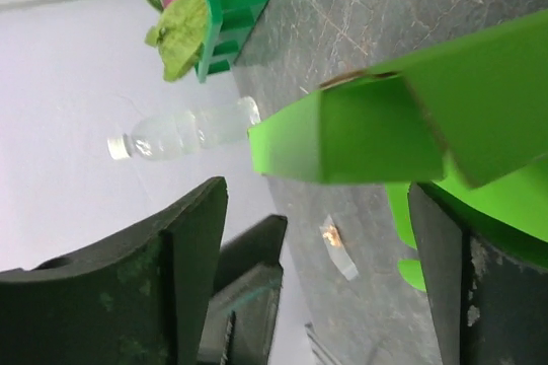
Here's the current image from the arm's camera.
**Question:** Lateral shift needed to align the end effector with the green cardboard at column 525, row 108?
**Answer:** Right by 3.5 cm.

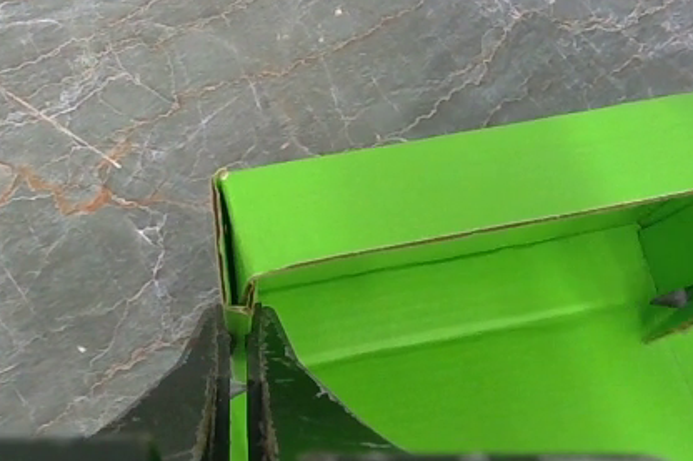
**Question:** Lateral shift needed to align the end effector with the green cardboard at column 462, row 282?
**Answer:** Right by 6.3 cm.

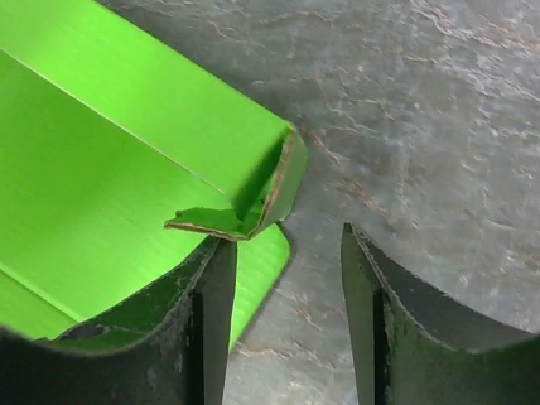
**Question:** Lateral shift needed to align the end effector with the green cardboard at column 71, row 155?
**Answer:** Left by 8.7 cm.

